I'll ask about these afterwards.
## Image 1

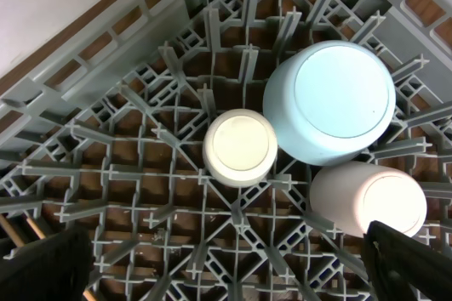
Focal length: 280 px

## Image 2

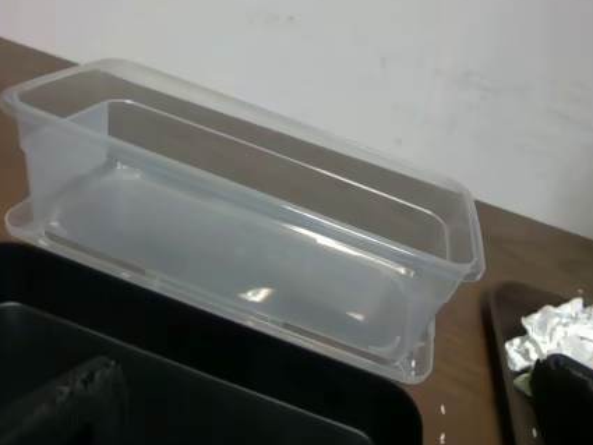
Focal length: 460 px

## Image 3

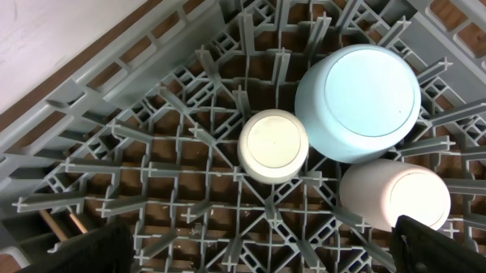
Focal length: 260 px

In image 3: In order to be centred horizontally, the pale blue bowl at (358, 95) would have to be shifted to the left.
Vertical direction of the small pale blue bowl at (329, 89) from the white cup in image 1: up
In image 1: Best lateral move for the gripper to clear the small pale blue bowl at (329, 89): left.
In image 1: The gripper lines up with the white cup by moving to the right.
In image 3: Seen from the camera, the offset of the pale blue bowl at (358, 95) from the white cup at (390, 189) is 0.9 in left, 3.2 in up and 0.5 in forward.
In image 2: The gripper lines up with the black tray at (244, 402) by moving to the left.
